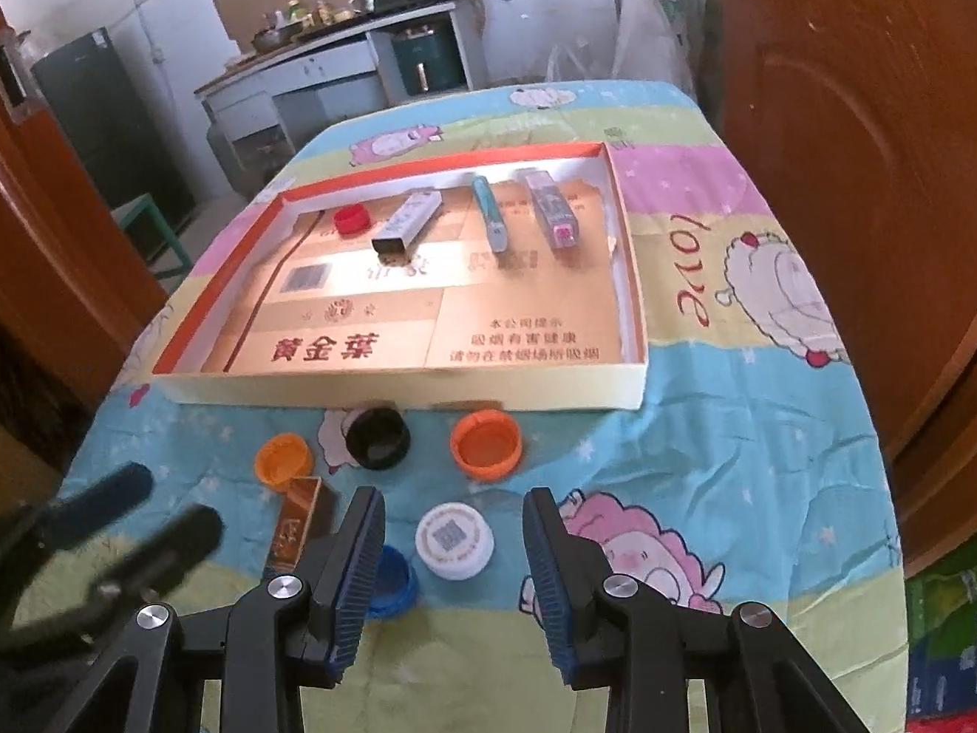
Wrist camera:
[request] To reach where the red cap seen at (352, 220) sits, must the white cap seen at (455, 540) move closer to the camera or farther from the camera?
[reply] Farther
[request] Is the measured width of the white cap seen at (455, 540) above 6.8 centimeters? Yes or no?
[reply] No
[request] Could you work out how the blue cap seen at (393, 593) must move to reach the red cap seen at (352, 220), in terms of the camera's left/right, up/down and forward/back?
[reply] 6.1 centimeters left / 21.5 centimeters up / 18.8 centimeters forward
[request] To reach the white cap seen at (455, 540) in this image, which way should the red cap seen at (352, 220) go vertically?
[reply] Down
